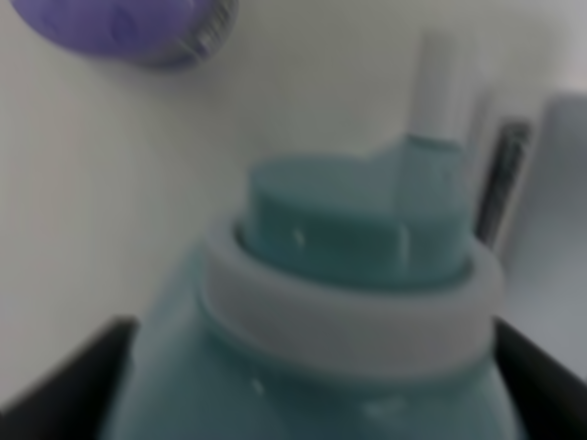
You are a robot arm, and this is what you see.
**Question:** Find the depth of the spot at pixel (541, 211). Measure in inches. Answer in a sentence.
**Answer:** I'd estimate 8.1 inches.

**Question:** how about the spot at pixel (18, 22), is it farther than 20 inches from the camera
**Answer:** no

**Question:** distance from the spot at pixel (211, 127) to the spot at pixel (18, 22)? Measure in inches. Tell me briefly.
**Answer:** Somewhere around 3.6 inches.

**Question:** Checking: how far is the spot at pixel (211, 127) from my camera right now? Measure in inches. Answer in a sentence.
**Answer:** Its depth is about 8.8 inches.

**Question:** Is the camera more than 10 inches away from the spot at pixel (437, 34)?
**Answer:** no

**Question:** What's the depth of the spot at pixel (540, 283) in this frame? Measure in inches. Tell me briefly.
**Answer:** Estimated at 8.2 inches.

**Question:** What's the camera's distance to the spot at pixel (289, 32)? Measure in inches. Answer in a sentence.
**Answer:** The camera is 8.5 inches from the spot at pixel (289, 32).

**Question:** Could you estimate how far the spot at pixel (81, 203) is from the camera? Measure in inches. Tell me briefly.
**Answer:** Estimated at 9.1 inches.

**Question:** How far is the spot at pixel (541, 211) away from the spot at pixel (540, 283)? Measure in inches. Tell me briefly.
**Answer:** Somewhere around 1.1 inches.

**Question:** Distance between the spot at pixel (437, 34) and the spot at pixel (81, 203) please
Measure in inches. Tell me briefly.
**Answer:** 6.2 inches or so.

